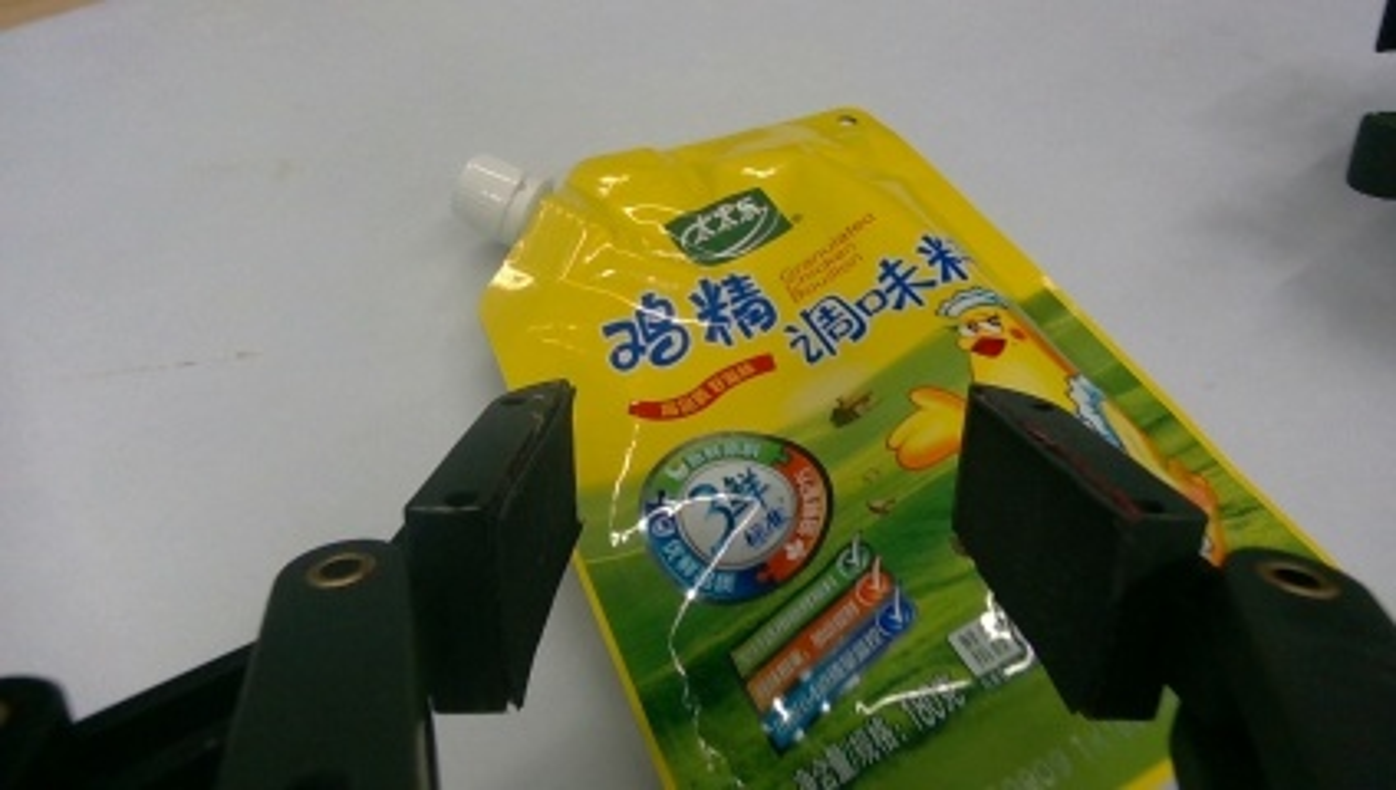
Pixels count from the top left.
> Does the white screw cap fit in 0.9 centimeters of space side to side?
no
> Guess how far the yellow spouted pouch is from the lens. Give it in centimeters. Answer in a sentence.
It's about 19.2 centimeters away.
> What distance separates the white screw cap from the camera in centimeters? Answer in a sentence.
I'd estimate 19.3 centimeters.
